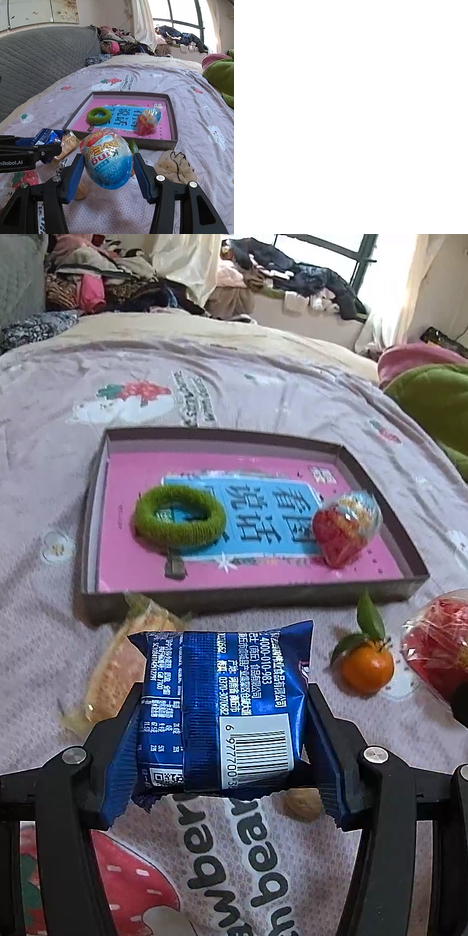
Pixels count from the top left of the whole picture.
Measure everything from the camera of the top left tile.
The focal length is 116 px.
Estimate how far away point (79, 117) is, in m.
0.384
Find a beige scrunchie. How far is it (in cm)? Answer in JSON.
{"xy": [174, 167], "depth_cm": 15.5}
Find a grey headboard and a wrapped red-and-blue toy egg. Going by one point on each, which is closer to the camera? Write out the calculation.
Grey headboard: pixel (25, 66), depth ≈ 58.3 cm
Wrapped red-and-blue toy egg: pixel (108, 160), depth ≈ 10.1 cm
Comparison: 10.1 < 58.3
Closer: wrapped red-and-blue toy egg
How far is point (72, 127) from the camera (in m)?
0.347
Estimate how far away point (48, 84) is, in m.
0.804
